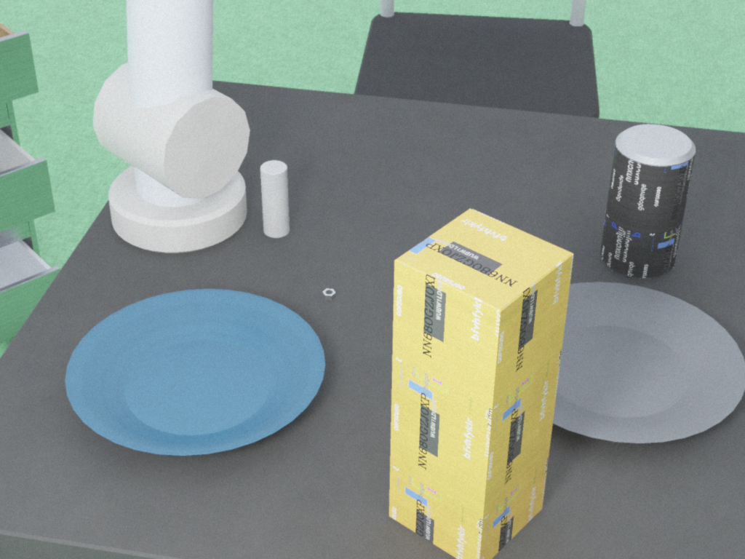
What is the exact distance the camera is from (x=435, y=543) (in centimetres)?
84.5

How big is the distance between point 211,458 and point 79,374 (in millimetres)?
128

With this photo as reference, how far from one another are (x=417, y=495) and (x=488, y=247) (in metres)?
0.187

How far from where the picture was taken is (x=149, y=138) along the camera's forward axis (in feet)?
3.484

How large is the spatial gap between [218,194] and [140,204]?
2.76 inches

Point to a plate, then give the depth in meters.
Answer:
(195, 372), 0.984 meters

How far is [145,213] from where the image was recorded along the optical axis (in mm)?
1112

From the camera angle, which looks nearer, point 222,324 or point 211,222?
point 222,324

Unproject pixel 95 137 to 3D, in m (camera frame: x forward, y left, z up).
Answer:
(3.044, 0.672, 0.345)

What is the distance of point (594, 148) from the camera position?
50.42 inches

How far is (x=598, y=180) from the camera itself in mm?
1229

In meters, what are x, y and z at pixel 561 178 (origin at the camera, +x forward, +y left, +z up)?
(1.232, -0.186, 0.099)

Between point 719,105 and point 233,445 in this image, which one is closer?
point 233,445

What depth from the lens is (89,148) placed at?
118.15 inches

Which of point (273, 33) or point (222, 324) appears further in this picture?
point (273, 33)

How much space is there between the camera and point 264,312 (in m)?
1.022

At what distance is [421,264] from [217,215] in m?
0.418

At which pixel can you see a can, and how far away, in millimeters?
[647, 201], 1045 millimeters

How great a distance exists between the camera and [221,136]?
3.579 feet
